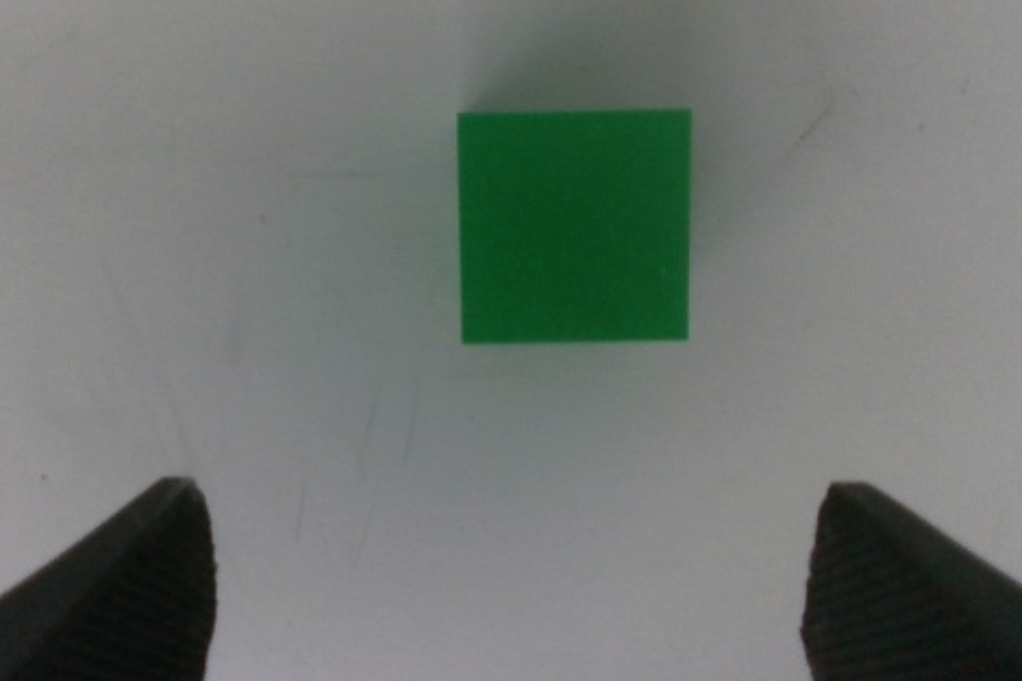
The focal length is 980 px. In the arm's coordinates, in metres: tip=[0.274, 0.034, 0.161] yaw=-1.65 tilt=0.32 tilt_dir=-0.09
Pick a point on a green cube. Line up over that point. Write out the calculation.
Green cube: at (572, 177)
Going straight down, the gripper lands at: (480, 403)
Error right in the image ~ 0.018 m
Error up in the image ~ 0.054 m
Image right, in the arm's axes = (cos(yaw), sin(yaw)) = (cos(-1.65), sin(-1.65)) = (-0.079, -0.997)
Image up, in the arm's axes = (-sin(yaw), cos(yaw)) = (0.997, -0.079)
Move = error right * image right + error up * image up = 0.018 * (-0.079, -0.997) + 0.054 * (0.997, -0.079) = (0.052, -0.022) m
New position = tip + move = (0.274, 0.034) + (0.052, -0.022) = (0.326, 0.012) m
Length of the move = sqrt(0.052**2 + (-0.022)**2) = 0.056 m
Lined up to begin with (within 0.02 m)? 0.056 >= 0.02, so no
